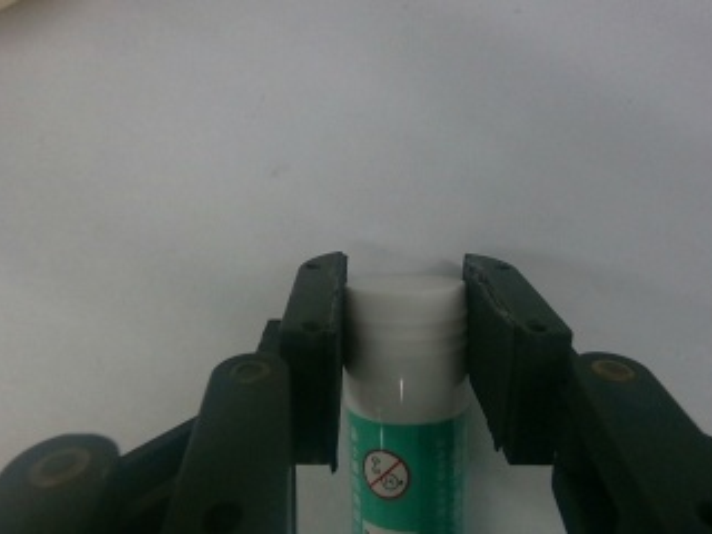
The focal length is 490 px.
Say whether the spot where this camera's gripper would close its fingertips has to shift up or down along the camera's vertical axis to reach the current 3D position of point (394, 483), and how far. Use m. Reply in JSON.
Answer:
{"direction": "down", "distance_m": 0.029}

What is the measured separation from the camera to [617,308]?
0.358 ft

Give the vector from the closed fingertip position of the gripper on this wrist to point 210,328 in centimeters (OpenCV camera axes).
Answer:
(-4.5, 0.8, 0.5)

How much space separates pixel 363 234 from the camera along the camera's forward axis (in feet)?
0.367

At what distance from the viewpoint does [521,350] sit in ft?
0.225

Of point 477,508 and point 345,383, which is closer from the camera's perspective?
point 345,383

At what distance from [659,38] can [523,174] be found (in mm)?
40

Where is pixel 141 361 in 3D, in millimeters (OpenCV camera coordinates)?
(-53, 23, 119)

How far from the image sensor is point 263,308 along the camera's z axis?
0.116 meters

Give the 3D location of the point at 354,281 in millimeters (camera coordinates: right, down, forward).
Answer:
(0, 3, 90)

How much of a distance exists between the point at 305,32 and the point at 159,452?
90mm

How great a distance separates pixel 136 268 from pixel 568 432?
9.9 cm

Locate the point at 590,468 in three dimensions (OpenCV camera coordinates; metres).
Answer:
(0.030, 0.026, 0.061)

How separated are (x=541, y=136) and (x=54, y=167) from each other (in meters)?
0.114

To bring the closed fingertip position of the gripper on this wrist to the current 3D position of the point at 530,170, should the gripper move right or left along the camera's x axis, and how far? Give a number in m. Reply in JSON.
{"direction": "right", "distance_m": 0.029}

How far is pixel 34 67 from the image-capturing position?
0.114m

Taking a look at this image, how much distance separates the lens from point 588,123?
10.5 centimetres

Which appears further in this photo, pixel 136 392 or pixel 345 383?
pixel 136 392

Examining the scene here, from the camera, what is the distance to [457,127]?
108mm

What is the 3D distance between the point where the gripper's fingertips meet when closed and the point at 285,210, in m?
0.033

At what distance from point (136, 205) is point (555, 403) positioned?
99 mm

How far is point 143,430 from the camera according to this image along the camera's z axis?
0.398ft

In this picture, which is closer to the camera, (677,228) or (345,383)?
(345,383)

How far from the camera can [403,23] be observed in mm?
106

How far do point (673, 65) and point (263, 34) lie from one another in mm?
90
